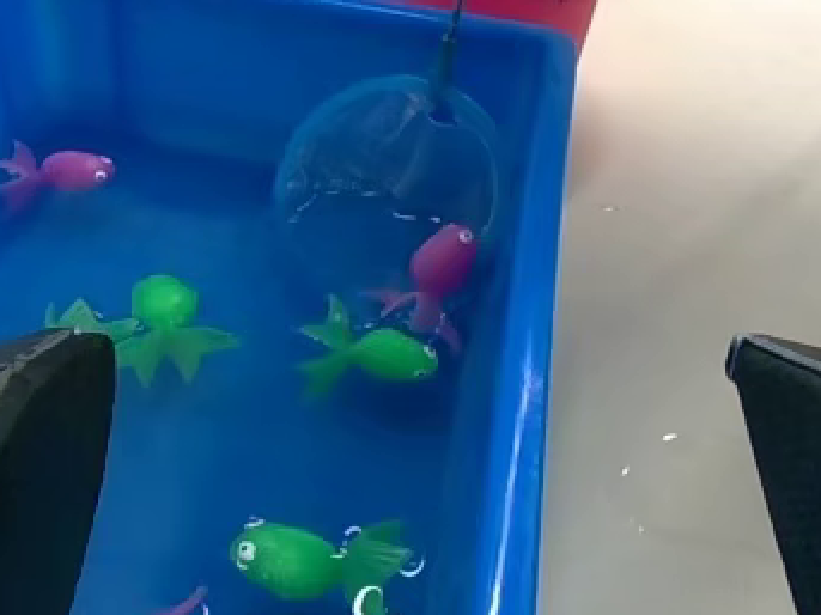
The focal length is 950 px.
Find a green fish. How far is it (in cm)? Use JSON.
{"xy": [286, 561], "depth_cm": 20.4}
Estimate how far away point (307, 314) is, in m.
0.28
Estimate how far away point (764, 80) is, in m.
0.48
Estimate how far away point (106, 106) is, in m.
0.33
